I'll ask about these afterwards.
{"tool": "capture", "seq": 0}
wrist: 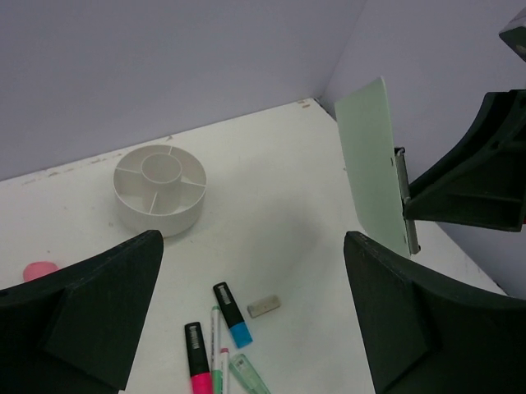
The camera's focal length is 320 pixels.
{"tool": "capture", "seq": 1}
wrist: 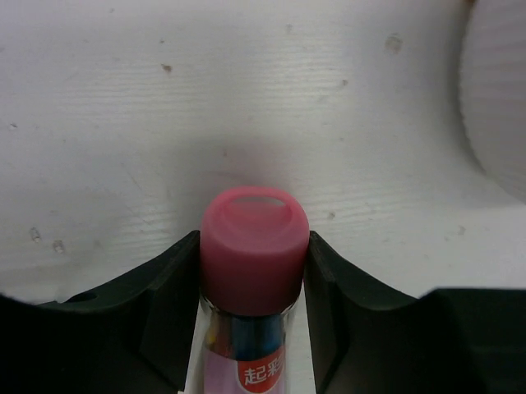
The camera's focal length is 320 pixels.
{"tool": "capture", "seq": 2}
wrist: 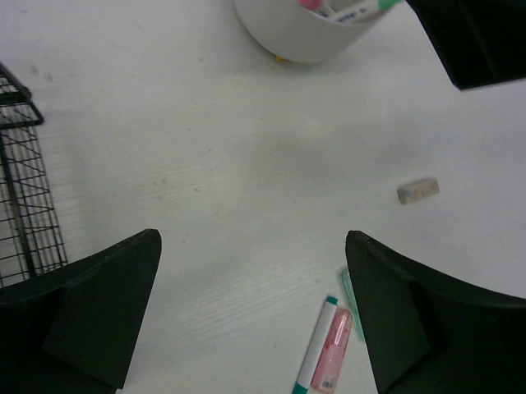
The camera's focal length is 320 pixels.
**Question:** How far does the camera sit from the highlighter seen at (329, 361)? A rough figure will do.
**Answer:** 13 in

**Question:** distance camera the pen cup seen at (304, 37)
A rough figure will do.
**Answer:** 11 in

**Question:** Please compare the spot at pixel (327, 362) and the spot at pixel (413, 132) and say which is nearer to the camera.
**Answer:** The spot at pixel (327, 362)

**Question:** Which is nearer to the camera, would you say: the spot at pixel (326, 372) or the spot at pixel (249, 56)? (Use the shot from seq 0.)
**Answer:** The spot at pixel (326, 372)

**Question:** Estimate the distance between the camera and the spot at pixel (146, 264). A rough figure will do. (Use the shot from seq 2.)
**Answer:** 5 in

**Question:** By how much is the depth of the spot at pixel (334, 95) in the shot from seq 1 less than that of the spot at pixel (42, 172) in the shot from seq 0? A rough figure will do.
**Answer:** 17 in

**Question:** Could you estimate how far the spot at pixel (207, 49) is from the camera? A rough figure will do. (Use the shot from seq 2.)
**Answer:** 12 in

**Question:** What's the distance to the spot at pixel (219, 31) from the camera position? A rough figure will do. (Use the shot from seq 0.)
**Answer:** 23 in

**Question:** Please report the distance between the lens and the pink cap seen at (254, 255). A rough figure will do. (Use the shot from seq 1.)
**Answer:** 4 in

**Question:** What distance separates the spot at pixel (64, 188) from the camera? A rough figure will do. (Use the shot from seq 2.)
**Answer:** 10 in

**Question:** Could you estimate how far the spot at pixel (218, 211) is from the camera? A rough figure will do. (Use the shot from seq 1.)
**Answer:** 5 in

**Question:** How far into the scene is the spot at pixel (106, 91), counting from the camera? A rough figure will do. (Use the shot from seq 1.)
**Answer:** 5 in

